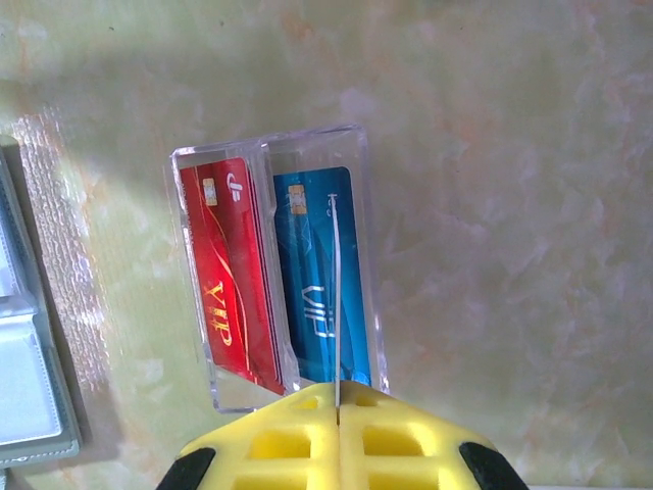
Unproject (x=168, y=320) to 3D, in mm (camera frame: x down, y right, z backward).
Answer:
(37, -79, -196)

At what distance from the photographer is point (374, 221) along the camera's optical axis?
0.636 feet

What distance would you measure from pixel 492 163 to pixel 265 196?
0.119 m

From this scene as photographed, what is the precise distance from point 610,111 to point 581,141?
20 millimetres

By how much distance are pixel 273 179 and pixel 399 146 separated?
8.0 cm

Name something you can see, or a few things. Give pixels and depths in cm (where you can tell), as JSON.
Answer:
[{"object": "red card", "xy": [230, 277], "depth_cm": 15.9}, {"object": "credit cards", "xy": [336, 296]}, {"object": "blue card", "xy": [311, 277], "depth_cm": 13.7}, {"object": "clear tray", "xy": [195, 164]}]

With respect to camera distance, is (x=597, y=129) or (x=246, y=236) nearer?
(x=246, y=236)

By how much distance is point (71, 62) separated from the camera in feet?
0.569

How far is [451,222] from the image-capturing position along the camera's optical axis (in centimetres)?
19.7

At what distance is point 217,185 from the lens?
151 millimetres

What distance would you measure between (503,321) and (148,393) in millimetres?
188

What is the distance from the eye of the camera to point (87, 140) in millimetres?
179

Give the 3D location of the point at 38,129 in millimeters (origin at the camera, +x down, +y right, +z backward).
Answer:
(-53, -131, -177)

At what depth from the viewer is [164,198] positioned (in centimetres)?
18.6

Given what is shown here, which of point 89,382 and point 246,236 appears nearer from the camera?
point 246,236

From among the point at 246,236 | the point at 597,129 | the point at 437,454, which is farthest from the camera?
the point at 597,129

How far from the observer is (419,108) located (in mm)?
187

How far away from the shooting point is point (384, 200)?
19.3 cm
